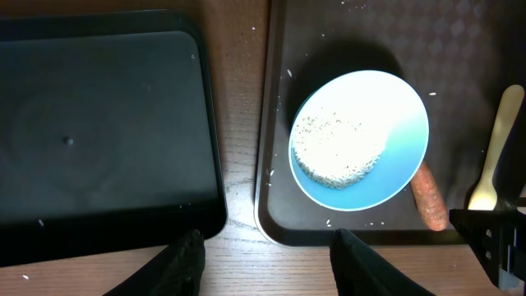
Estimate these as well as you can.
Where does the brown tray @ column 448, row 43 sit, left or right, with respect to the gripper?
right

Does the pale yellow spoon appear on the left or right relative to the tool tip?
right

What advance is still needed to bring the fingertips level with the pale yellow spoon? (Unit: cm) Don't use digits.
seventeen centimetres

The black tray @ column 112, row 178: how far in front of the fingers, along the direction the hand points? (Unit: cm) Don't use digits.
fourteen centimetres

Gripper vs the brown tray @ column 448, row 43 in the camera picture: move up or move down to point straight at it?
up

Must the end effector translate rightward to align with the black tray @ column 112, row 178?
no

